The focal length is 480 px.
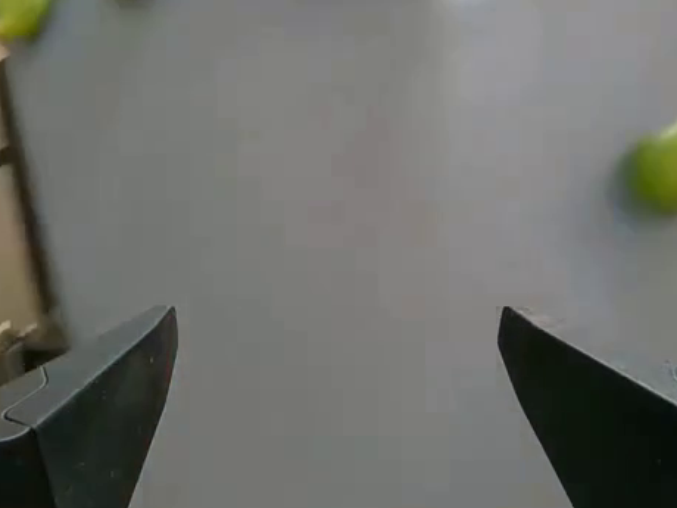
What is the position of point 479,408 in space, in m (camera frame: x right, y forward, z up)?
(0.077, 0.268, -0.085)

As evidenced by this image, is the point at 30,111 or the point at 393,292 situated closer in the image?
the point at 393,292

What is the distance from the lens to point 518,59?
12.89 inches

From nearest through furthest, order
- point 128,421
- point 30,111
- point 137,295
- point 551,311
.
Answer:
point 128,421 → point 551,311 → point 137,295 → point 30,111

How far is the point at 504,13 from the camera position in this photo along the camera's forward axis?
34.0cm

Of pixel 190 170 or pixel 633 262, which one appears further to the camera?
pixel 190 170

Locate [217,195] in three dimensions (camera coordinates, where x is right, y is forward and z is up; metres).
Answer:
(-0.087, 0.337, 0.042)

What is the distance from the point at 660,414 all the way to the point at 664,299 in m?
0.240

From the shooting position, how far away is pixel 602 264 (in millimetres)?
280

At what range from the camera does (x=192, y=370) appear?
30.3 centimetres

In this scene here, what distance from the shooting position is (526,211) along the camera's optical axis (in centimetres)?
29.6

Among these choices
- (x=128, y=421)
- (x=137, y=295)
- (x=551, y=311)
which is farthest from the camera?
(x=137, y=295)

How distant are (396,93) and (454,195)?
8.6 centimetres

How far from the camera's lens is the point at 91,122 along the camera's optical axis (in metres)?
0.378

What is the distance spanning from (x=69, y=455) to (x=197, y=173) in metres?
0.302

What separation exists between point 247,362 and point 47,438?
24.5cm

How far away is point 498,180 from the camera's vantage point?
30.5cm

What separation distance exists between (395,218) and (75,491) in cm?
26.1

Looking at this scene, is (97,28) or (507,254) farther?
(97,28)

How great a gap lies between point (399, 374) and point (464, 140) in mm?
155

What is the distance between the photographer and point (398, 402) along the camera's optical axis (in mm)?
276

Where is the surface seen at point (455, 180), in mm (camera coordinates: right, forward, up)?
(74, 310, 47)

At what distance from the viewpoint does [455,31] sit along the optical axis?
1.122 feet
